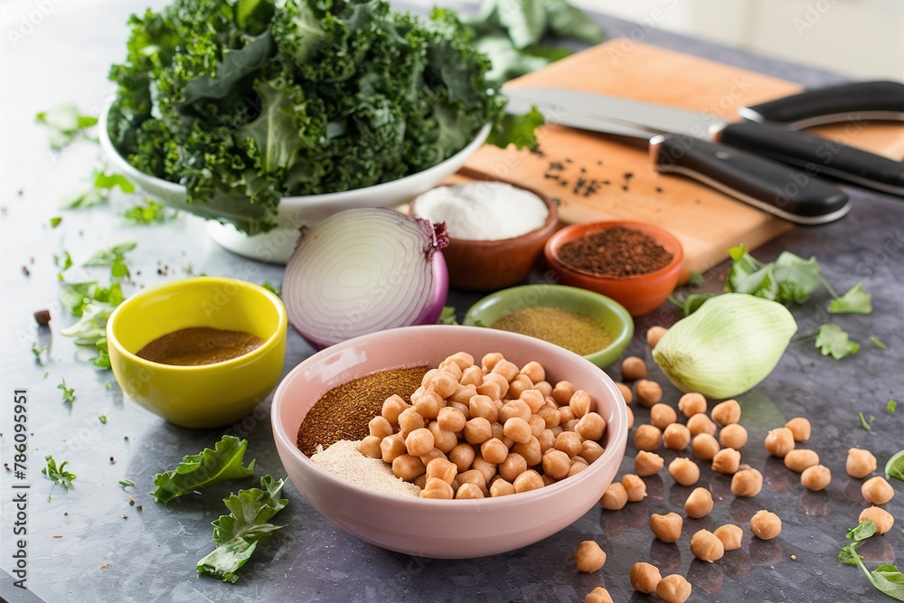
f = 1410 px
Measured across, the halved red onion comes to 3.2 in.
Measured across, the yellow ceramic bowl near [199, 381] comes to 3.0 in.
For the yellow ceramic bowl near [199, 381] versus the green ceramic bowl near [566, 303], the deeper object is the green ceramic bowl.
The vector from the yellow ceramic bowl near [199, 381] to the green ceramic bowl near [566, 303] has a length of 7.5 in.
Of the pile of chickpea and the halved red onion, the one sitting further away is the halved red onion.
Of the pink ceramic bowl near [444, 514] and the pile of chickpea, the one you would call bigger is the pink ceramic bowl.
